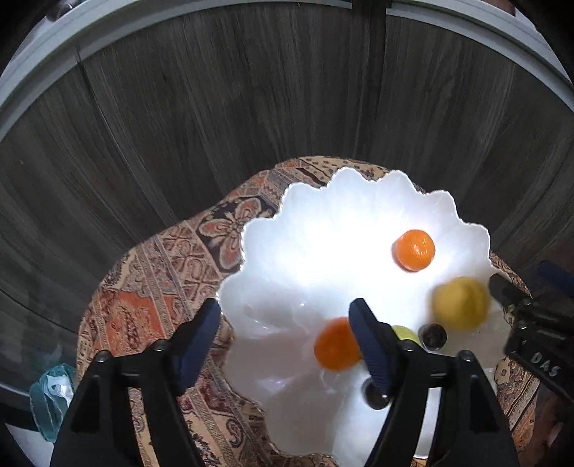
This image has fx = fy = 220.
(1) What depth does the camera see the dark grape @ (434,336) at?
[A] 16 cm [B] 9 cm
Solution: A
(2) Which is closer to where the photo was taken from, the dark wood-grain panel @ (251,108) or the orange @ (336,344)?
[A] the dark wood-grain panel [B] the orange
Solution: B
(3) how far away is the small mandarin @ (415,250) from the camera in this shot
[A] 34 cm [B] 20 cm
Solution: B
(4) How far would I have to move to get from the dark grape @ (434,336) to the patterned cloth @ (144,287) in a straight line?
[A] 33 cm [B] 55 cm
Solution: A
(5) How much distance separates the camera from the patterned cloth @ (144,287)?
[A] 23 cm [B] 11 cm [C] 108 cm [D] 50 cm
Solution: A
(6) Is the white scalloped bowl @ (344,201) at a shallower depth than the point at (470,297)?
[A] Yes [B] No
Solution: B
